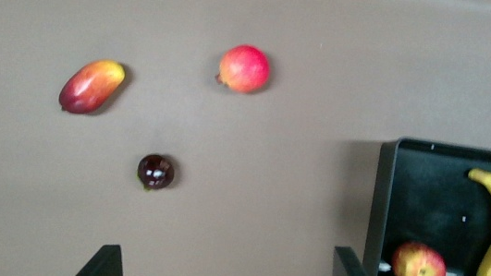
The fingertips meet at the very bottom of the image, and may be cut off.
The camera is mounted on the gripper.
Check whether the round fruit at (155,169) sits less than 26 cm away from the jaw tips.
No
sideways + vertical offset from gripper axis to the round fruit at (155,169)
Left by 14.3 cm, down by 3.9 cm
